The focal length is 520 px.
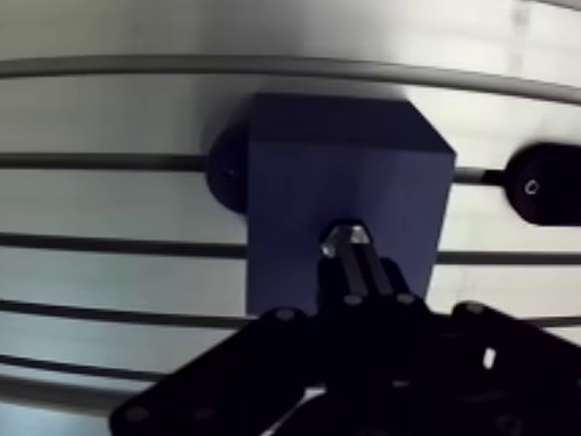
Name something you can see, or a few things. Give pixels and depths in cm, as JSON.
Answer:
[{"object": "slotted table", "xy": [29, 116], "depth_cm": 23.8}, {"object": "blue block", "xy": [350, 198], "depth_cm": 18.9}]

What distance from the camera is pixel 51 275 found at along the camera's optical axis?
283mm

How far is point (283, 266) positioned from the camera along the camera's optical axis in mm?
200

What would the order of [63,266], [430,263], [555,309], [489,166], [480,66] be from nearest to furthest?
[430,263] < [480,66] < [489,166] < [63,266] < [555,309]

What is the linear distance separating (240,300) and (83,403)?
14.5 cm

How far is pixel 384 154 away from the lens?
0.597 ft

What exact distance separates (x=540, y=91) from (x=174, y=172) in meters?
0.195

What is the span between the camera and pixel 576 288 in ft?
0.987

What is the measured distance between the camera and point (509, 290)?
29.8 cm

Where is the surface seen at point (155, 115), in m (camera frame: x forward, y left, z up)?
(0.241, 0.064, 0.049)

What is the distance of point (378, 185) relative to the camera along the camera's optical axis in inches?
7.37

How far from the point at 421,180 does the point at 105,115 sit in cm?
15.2

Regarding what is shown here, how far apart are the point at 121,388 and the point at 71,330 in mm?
58

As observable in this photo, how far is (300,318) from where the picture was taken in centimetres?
13.0

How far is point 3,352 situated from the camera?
1.027ft

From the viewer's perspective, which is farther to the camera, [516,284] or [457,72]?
[516,284]

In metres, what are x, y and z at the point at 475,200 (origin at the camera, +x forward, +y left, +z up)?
(0.269, -0.100, 0.009)

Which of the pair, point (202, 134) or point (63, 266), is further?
point (63, 266)
